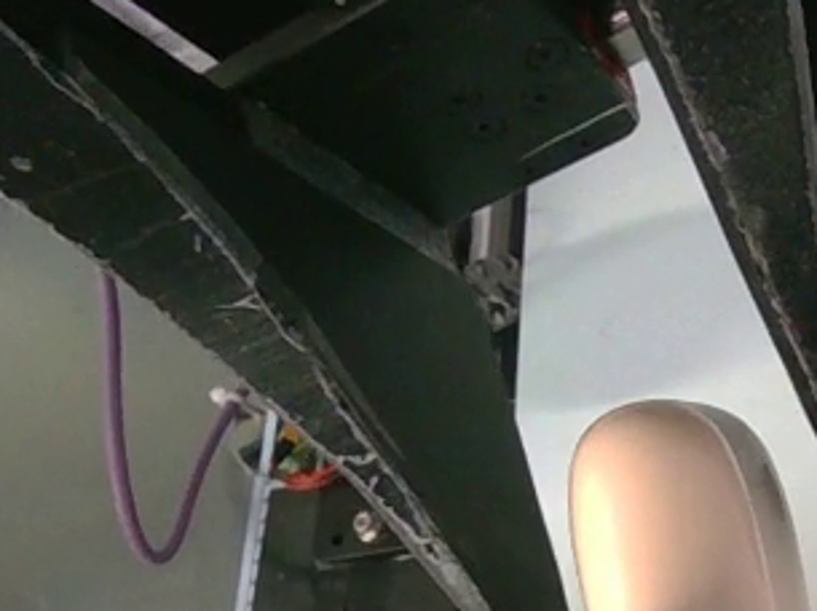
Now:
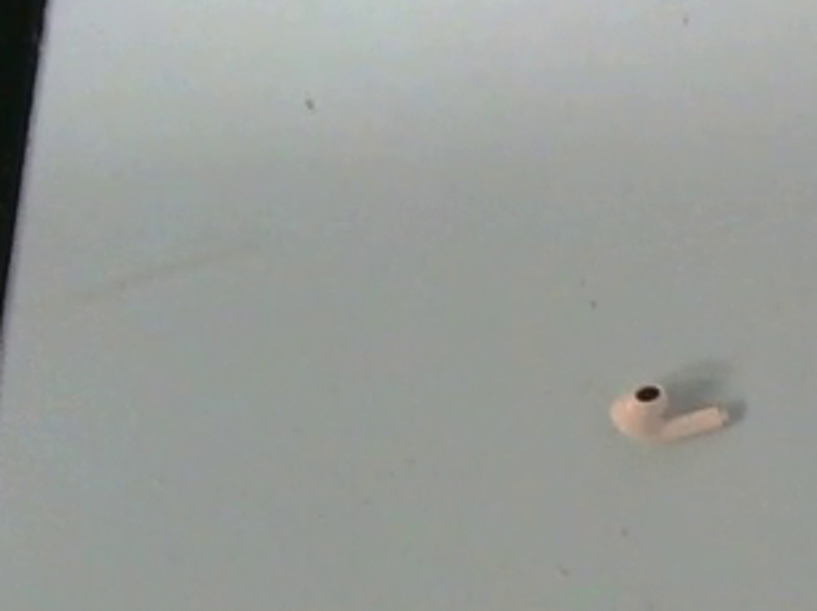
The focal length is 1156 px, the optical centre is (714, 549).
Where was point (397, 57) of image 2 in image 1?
hidden
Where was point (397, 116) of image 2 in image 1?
hidden
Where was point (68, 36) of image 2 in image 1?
hidden
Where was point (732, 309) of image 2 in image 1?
out of view
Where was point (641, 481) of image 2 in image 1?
out of view
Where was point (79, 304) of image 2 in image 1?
out of view
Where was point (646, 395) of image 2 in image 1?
out of view
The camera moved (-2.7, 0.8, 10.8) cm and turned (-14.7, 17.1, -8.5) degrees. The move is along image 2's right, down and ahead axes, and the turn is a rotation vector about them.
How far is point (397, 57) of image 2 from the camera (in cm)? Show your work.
Same point in image 1: hidden, so can't triangulate
Estimated depth: about 34.2 cm
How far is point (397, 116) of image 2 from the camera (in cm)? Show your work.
Same point in image 1: hidden, so can't triangulate
Estimated depth: about 34.0 cm
